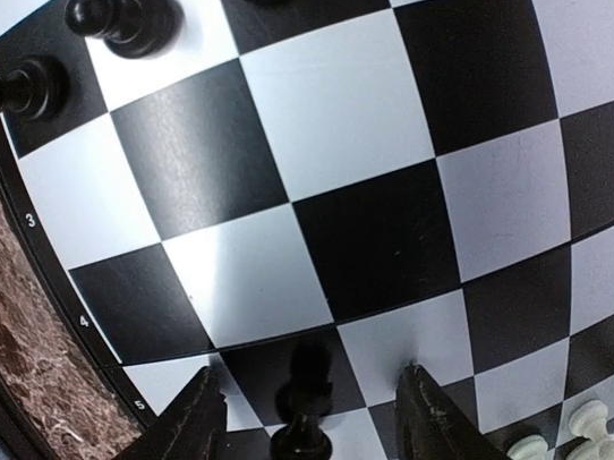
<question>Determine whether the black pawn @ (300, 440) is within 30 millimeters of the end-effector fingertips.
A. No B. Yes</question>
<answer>B. Yes</answer>
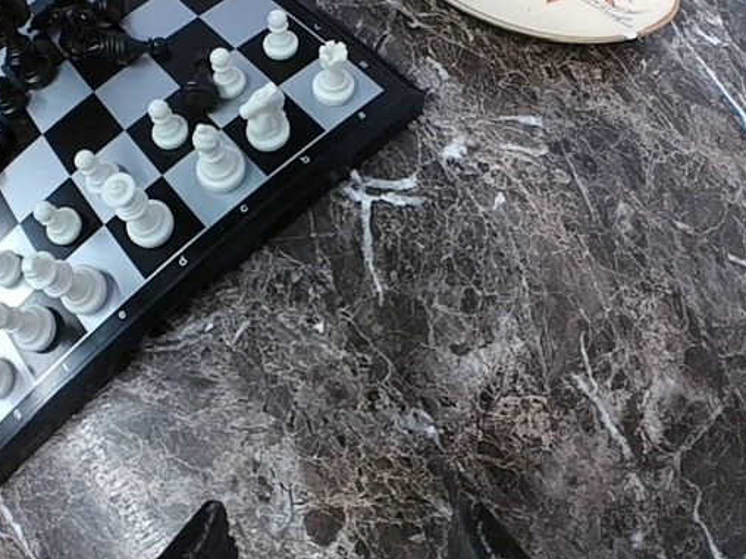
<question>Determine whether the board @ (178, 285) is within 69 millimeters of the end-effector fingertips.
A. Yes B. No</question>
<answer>B. No</answer>
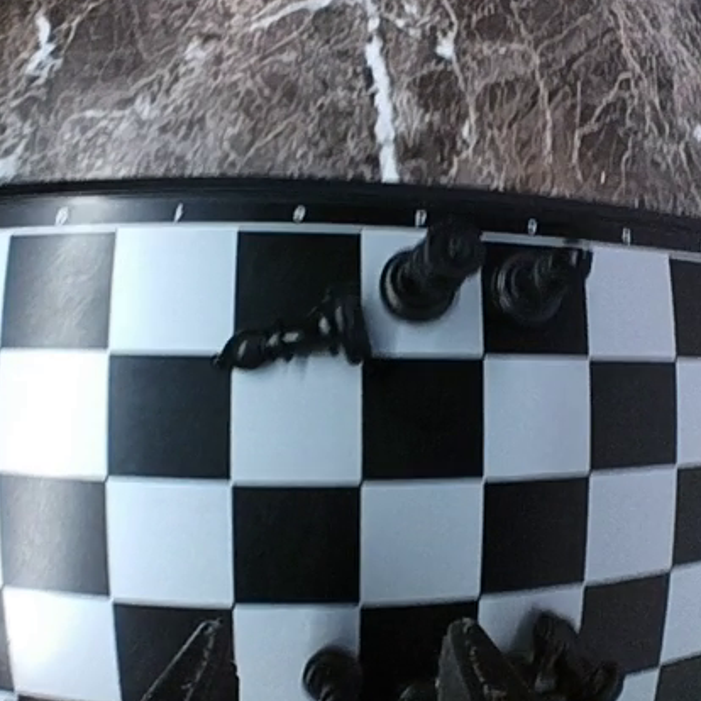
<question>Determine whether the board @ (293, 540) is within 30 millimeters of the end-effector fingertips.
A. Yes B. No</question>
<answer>B. No</answer>
